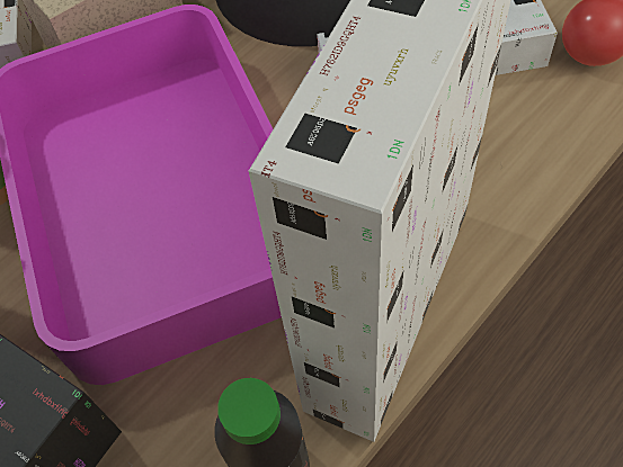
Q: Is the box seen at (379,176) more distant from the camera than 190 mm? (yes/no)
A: Yes.
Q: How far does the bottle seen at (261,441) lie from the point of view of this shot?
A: Around 355 mm.
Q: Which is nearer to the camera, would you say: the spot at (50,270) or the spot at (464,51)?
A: The spot at (464,51).
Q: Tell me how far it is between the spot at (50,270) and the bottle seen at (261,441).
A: Around 249 mm.
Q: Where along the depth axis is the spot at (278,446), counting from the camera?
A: Around 365 mm.
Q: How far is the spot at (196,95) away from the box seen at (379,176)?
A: Around 414 mm.
